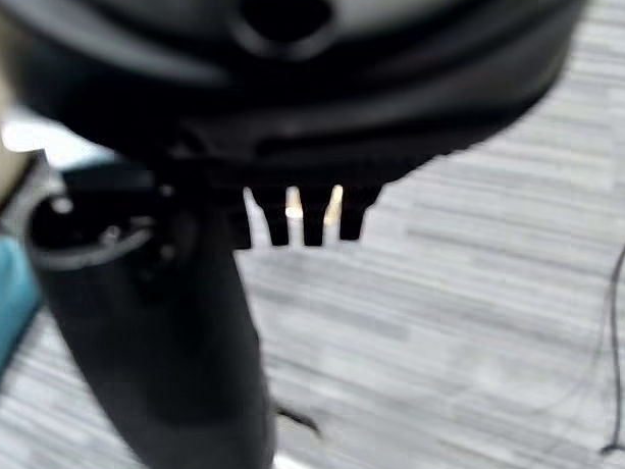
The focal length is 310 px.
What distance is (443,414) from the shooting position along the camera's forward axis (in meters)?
0.540

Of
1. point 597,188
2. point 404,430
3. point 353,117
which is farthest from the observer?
point 597,188

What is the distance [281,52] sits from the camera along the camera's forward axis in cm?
4.6

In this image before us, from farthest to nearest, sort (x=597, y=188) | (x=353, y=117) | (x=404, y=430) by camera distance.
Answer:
(x=597, y=188)
(x=404, y=430)
(x=353, y=117)

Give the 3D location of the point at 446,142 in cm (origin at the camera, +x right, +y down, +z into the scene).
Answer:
(2.6, -1.8, 6.2)

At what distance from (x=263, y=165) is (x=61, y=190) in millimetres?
43

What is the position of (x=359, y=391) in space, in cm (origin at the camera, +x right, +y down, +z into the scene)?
(8.8, 29.6, 57.2)

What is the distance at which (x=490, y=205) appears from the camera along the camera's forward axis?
0.672m

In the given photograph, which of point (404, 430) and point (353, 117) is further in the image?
point (404, 430)

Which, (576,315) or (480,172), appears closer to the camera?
(576,315)

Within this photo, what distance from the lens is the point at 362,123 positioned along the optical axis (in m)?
0.056

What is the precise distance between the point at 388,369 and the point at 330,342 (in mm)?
120

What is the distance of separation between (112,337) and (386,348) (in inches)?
23.44

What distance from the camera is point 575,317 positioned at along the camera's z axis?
571mm

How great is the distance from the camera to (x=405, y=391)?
22.10 inches

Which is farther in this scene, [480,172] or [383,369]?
[480,172]

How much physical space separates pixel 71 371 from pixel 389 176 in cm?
85.4

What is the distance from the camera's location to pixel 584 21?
78.9 centimetres

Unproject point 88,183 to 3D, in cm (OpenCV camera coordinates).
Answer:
(-4.6, -1.1, 6.3)

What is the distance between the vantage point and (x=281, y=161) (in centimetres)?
6.3

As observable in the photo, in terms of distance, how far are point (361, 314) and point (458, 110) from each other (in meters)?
0.602

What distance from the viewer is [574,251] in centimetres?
61.3

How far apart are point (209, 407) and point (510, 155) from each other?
0.813 meters
